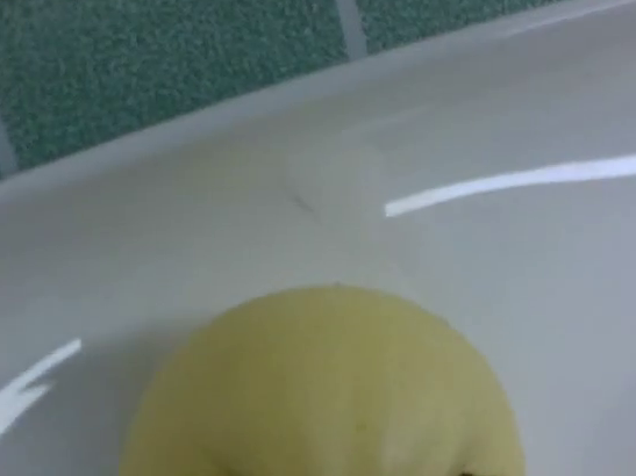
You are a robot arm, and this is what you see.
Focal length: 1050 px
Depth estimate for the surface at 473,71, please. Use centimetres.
13.4
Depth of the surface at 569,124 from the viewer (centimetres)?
13.9
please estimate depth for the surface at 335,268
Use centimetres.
13.8
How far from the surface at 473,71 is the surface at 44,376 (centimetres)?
6.7
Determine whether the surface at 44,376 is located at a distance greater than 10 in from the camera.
No.
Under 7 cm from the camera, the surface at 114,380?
No.
